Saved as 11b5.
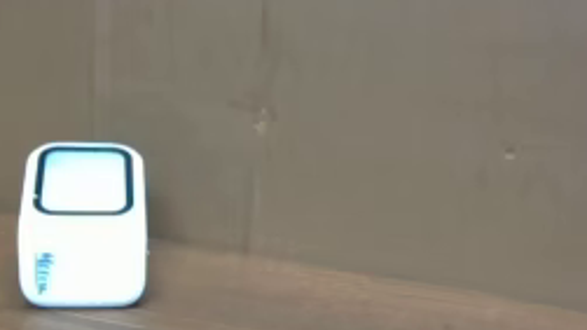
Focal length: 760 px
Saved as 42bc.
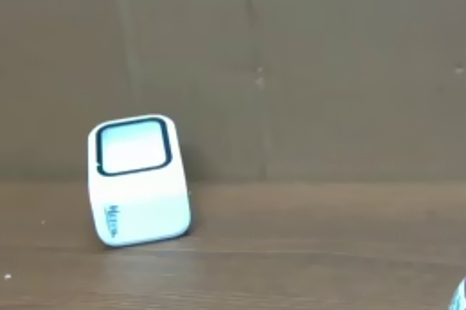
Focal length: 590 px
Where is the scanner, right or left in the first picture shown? Left
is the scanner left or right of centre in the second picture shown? Left
